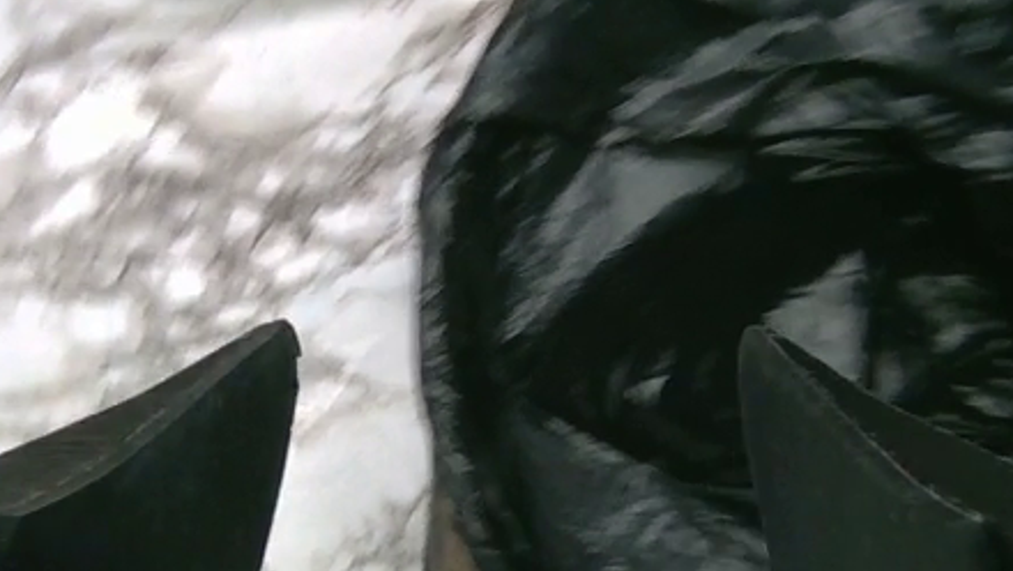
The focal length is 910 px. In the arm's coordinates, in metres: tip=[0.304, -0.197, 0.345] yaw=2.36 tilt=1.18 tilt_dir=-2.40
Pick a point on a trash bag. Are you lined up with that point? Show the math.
Trash bag: at (910, 104)
Spot straight below the gripper: (499, 397)
Offset right in the picture: about 0.107 m
Offset up in the picture: about 0.077 m
Picture right, in the arm's axes = (cos(yaw), sin(yaw)) = (cos(2.36), sin(2.36)) = (-0.710, 0.704)
Picture up, in the arm's axes = (-sin(yaw), cos(yaw)) = (-0.704, -0.710)
Move = offset right * picture right + offset up * picture up = 0.107 * (-0.710, 0.704) + 0.077 * (-0.704, -0.710) = (-0.130, 0.021) m
New position = tip + move = (0.304, -0.197) + (-0.130, 0.021) = (0.174, -0.176) m
Length of the move = sqrt((-0.130)^2 + 0.021^2) = 0.132 m
Lined up (within 0.02 m)? 0.132 >= 0.02, so no
